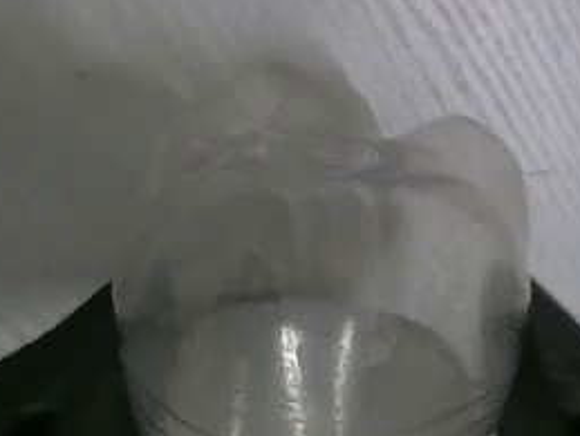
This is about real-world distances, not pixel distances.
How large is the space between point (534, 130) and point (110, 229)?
79 mm

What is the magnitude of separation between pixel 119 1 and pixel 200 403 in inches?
2.44

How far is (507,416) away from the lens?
0.121 metres

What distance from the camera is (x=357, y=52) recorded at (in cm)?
14.7

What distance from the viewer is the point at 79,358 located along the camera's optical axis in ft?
0.338

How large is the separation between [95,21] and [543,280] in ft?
0.334

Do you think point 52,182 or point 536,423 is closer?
point 536,423

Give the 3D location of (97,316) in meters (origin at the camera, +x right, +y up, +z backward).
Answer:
(-0.025, -0.013, -0.118)

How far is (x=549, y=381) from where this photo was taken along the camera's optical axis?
9.1 centimetres

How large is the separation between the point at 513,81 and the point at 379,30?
2.9 cm

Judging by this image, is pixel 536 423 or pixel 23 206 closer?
pixel 536 423

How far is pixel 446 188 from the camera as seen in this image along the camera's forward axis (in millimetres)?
156

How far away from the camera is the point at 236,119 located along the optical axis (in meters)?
0.146

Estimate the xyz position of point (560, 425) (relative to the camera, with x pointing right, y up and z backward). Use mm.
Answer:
(27, -21, -86)

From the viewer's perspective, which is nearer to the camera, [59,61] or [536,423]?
[536,423]

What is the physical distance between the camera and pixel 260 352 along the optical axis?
0.110 metres

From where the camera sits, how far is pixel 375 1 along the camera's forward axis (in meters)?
0.145

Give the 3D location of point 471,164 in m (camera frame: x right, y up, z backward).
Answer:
(0.034, 0.010, -0.161)

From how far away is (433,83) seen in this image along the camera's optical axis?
6.04 inches

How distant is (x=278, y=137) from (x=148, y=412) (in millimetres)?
50

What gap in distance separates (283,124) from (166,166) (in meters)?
0.020
